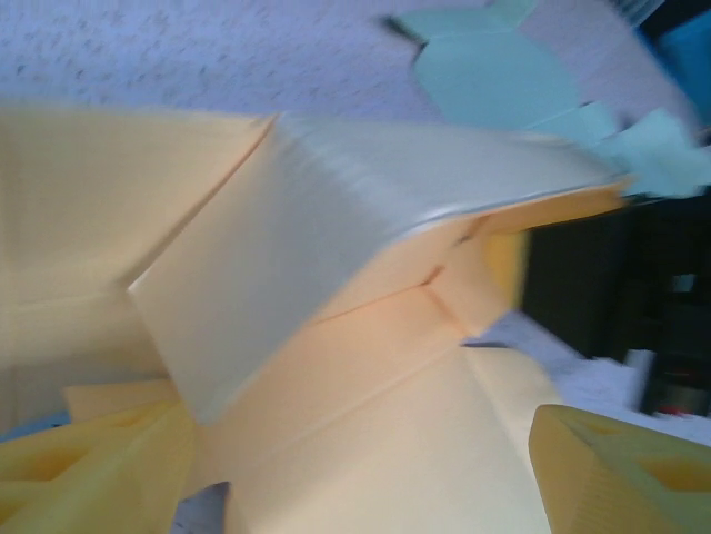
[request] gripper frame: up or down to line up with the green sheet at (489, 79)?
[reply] up
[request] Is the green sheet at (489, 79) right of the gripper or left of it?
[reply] right
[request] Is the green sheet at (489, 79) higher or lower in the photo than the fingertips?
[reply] higher
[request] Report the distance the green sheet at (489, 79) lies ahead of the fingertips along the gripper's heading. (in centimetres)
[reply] 34.1
